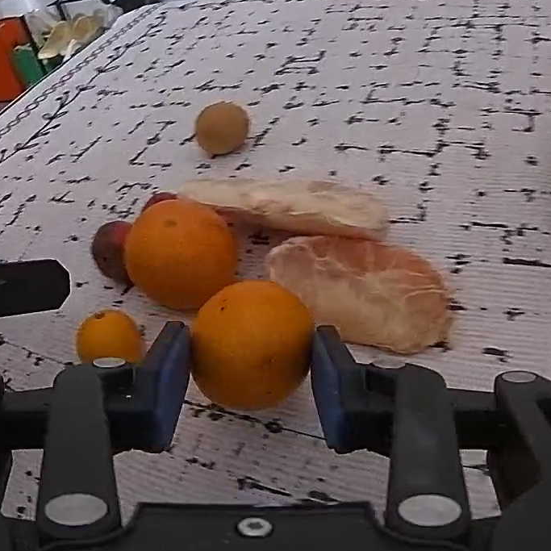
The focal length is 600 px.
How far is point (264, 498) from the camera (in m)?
0.16
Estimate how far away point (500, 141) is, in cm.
25.6
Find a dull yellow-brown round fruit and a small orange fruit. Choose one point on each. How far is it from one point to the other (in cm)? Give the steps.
Dull yellow-brown round fruit: pixel (226, 123), depth ~ 29.3 cm
Small orange fruit: pixel (252, 335), depth ~ 12.9 cm
Difference across the image ~ 6.6 cm
Depth difference = 29.3 - 12.9 = 16.4 cm
Straight-line distance = sqrt(difference across the image**2 + depth difference**2) = sqrt(6.6**2 + 16.4**2) = 17.7 cm
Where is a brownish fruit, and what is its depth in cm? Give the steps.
Pixel: (109, 240)
Edges: (111, 222), (111, 278)
Span in the image = 278 - 222 = 56 px
True span ~ 2.4 cm
Depth = focal length * true span / span in the image = 600 * 2.4 / 56 = 25.7 cm
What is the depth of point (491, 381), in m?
0.17
